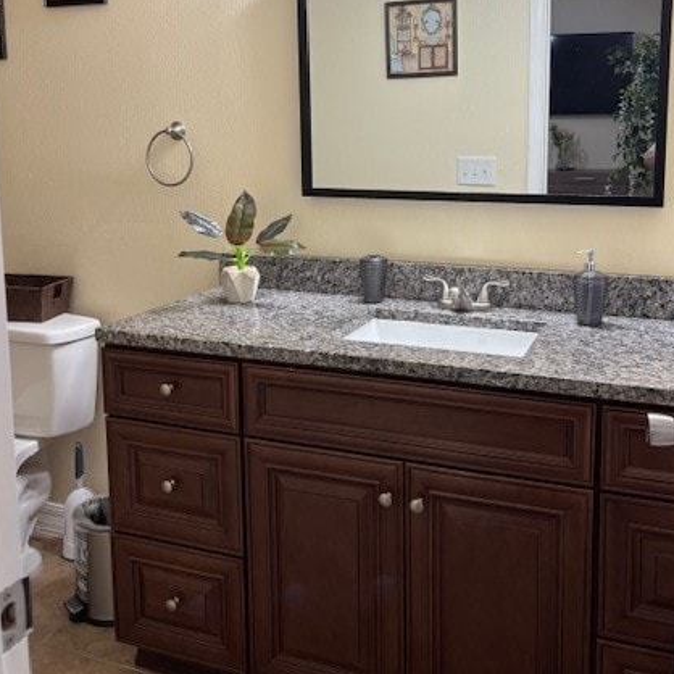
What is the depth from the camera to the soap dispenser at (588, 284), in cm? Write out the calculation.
Opposite edges: (590, 249), (590, 327)
Physical span across the line of sight ≈ 18.1 cm
Span in the image = 327 − 249 = 78 px
Focal length ≈ 810 px
Depth = focal length × physical span ÷ span in the image = 810 × 18.1 ÷ 78 = 188.0 cm
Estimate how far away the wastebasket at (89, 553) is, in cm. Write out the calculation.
Opposite edges: (95, 496), (94, 625)
Physical span across the line of sight ≈ 35.8 cm
Span in the image = √((95 − 94)² + (625 − 496)²) = 129 px
Depth = focal length × physical span ÷ span in the image = 810 × 35.8 ÷ 129 = 224.8 cm
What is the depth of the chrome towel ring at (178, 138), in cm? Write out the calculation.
Opposite edges: (173, 121), (173, 188)
Physical span across the line of sight ≈ 20.5 cm
Span in the image = 188 − 121 = 67 px
Depth = focal length × physical span ÷ span in the image = 810 × 20.5 ÷ 67 = 247.8 cm
